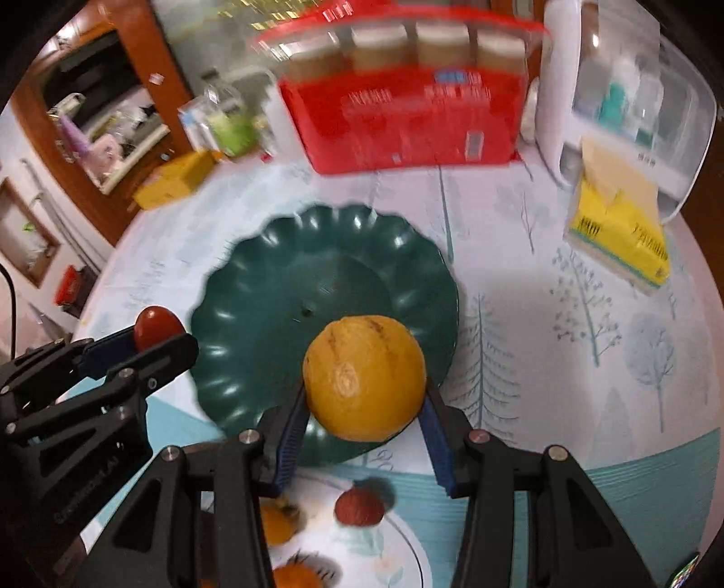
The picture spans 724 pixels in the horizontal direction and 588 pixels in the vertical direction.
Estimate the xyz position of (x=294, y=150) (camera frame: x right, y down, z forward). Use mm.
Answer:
(-112, -262, 387)

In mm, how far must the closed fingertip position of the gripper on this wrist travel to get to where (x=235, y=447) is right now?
72

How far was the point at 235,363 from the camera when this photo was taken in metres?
0.225

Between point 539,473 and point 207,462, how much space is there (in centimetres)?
10.0

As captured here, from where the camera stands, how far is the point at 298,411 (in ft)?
0.312

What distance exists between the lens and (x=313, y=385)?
4.06 inches

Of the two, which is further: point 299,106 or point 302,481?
point 299,106

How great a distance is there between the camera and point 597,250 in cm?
21.1

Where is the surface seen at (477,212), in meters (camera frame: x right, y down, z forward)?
(0.126, -0.109, 0.273)

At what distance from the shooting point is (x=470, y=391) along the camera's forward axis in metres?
0.190

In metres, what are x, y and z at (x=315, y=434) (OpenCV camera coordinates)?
(-0.034, 0.087, 0.179)

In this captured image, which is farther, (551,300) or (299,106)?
(299,106)

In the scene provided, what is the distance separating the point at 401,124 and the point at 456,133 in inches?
2.68

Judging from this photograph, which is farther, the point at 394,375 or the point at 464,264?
the point at 464,264

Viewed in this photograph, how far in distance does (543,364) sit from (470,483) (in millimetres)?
171

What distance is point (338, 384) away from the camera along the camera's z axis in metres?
0.097

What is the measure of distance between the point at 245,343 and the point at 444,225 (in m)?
0.228

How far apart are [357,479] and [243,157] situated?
0.532m

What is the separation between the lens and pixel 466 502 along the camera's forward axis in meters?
0.151

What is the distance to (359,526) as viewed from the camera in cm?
13.6

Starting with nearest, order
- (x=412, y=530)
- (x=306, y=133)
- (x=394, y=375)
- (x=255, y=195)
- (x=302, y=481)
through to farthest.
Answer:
1. (x=394, y=375)
2. (x=412, y=530)
3. (x=302, y=481)
4. (x=306, y=133)
5. (x=255, y=195)

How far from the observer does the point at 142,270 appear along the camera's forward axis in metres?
0.337

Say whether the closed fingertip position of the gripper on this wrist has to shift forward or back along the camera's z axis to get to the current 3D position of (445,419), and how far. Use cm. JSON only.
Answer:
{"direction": "back", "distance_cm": 4.3}

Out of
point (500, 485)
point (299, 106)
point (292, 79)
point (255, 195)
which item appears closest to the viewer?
point (500, 485)

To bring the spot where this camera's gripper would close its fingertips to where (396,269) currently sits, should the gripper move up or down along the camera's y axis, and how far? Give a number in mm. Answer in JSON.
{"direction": "up", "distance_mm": 73}

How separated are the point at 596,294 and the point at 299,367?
11.40 inches

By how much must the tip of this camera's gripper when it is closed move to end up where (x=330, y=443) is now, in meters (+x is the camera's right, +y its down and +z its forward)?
(-0.024, 0.053, 0.043)
